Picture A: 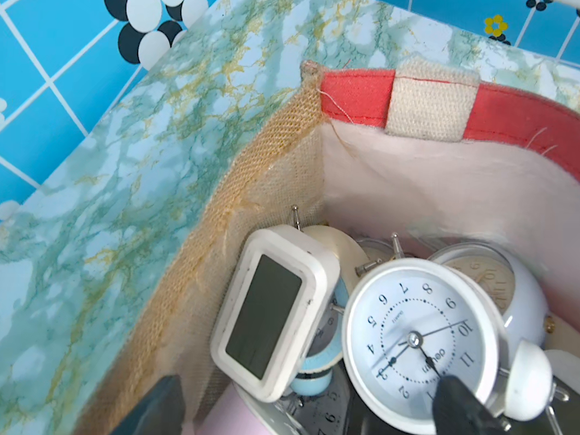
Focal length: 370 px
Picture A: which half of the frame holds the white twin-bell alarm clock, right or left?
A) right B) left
A
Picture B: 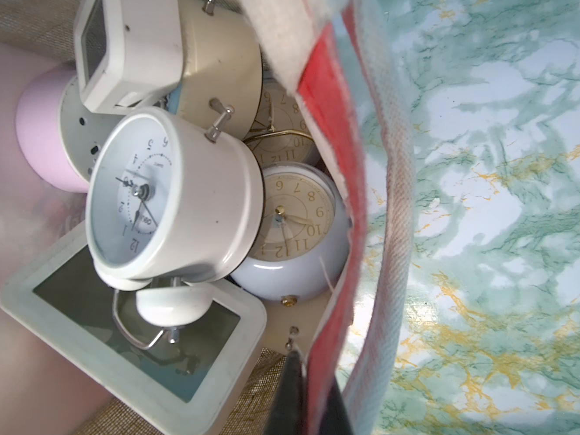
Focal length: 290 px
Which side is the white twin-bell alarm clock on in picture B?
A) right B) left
B
